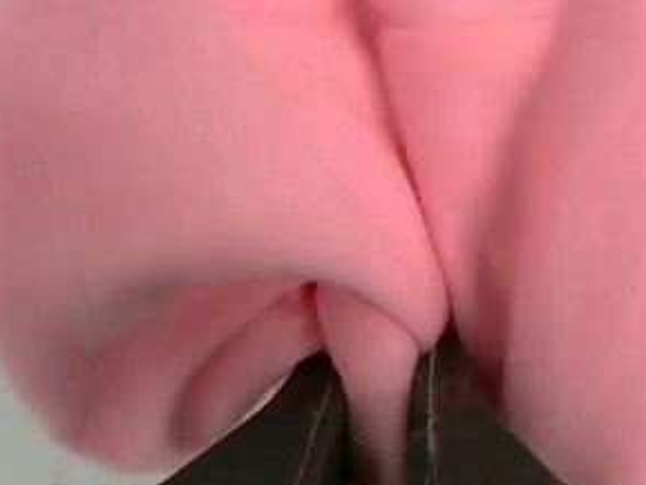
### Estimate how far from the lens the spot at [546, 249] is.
I'd estimate 14.5 cm.

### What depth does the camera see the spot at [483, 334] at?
Looks like 14.3 cm.

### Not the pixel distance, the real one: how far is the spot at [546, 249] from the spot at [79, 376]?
Roughly 8.2 cm.

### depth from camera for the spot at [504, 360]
That's 14.1 cm.

